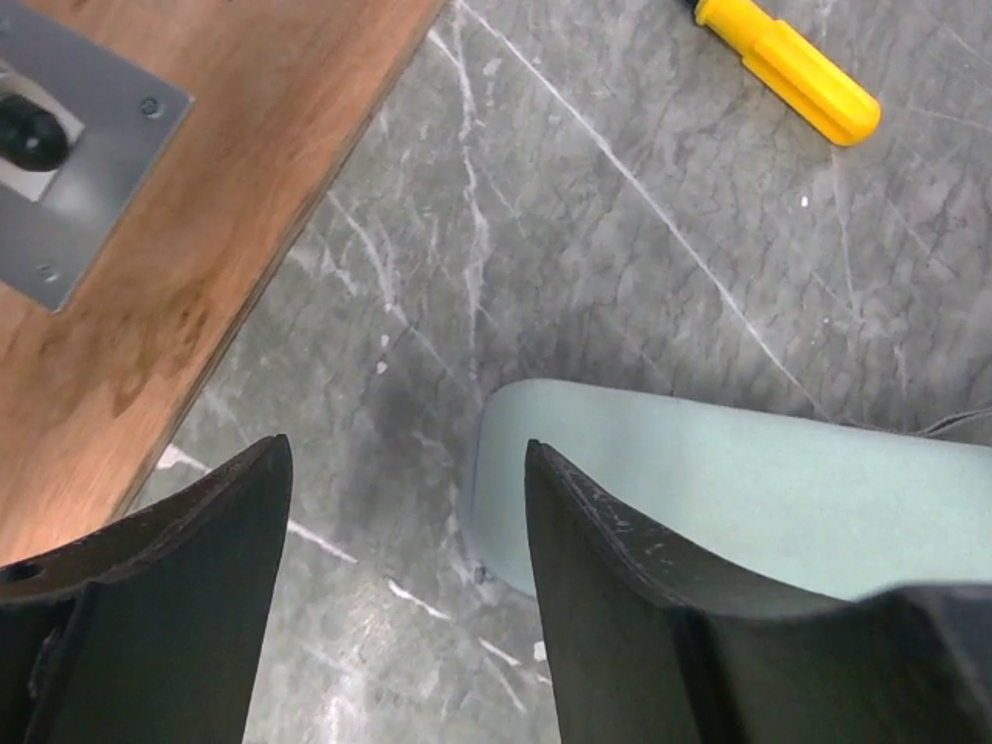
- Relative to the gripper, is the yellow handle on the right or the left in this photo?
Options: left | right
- right
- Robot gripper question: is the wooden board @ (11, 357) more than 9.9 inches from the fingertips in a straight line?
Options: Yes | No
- No
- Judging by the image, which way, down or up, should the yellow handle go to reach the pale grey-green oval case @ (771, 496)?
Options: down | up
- down
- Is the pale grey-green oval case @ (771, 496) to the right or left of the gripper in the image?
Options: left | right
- right
